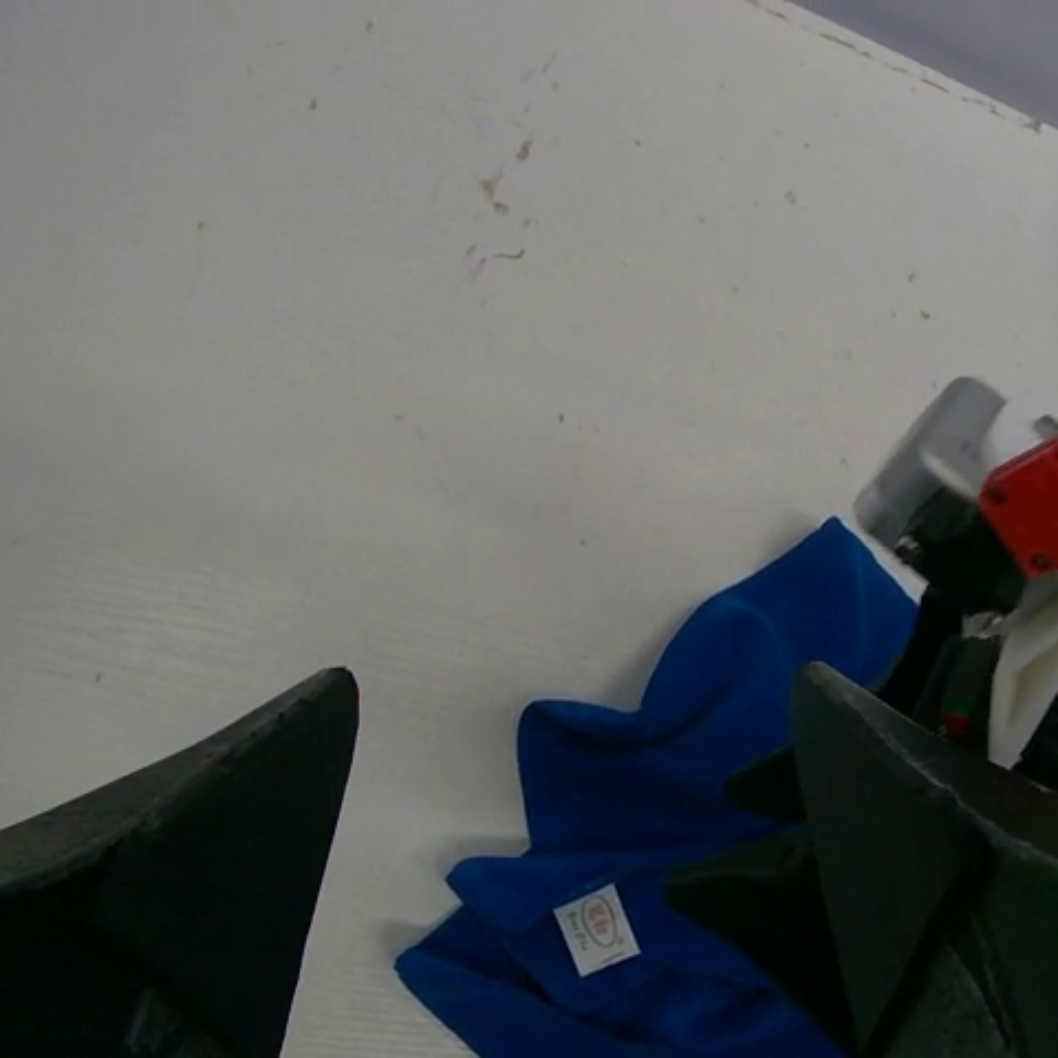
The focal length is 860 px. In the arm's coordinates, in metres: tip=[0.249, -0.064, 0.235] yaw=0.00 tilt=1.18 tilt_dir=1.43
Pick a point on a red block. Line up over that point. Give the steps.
Red block: at (1056, 501)
Spot straight below the gripper: (423, 759)
Offset right in the image ~ 0.062 m
Offset up in the image ~ 0.022 m
Image right, in the arm's axes = (cos(yaw), sin(yaw)) = (cos(0.00), sin(0.00)) = (1.000, 0.000)
Image up, in the arm's axes = (-sin(yaw), cos(yaw)) = (0.000, 1.000)
Move = offset right * image right + offset up * image up = 0.062 * (1.000, 0.000) + 0.022 * (0.000, 1.000) = (0.062, 0.022) m
Target = tip + move = (0.249, -0.064) + (0.062, 0.022) = (0.311, -0.042) m
Length of the move = sqrt(0.062**2 + 0.022**2) = 0.066 m
Already lined up (within 0.02 m)? 0.066 >= 0.02, so no
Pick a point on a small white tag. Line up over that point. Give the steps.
Small white tag: at (598, 929)
Spot straight below the gripper: (423, 759)
Offset right in the image ~ 0.068 m
Offset up in the image ~ -0.065 m
Image right, in the arm's axes = (cos(yaw), sin(yaw)) = (cos(0.00), sin(0.00)) = (1.000, 0.000)
Image up, in the arm's axes = (-sin(yaw), cos(yaw)) = (0.000, 1.000)
Move = offset right * image right + offset up * image up = 0.068 * (1.000, 0.000) + (-0.065) * (0.000, 1.000) = (0.068, -0.065) m
Target = tip + move = (0.249, -0.064) + (0.068, -0.065) = (0.317, -0.129) m
Length of the move = sqrt(0.068**2 + (-0.065)**2) = 0.094 m
Already lined up (within 0.02 m)? 0.094 >= 0.02, so no
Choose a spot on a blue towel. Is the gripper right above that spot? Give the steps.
Blue towel: at (675, 770)
Spot straight below the gripper: (423, 759)
Offset right in the image ~ 0.105 m
Offset up in the image ~ -0.004 m
Image right, in the arm's axes = (cos(yaw), sin(yaw)) = (cos(0.00), sin(0.00)) = (1.000, 0.000)
Image up, in the arm's axes = (-sin(yaw), cos(yaw)) = (0.000, 1.000)
Move = offset right * image right + offset up * image up = 0.105 * (1.000, 0.000) + (-0.004) * (0.000, 1.000) = (0.105, -0.004) m
Target = tip + move = (0.249, -0.064) + (0.105, -0.004) = (0.354, -0.068) m
Length of the move = sqrt(0.105**2 + (-0.004)**2) = 0.105 m
Lined up (within 0.02 m)? 0.105 >= 0.02, so no
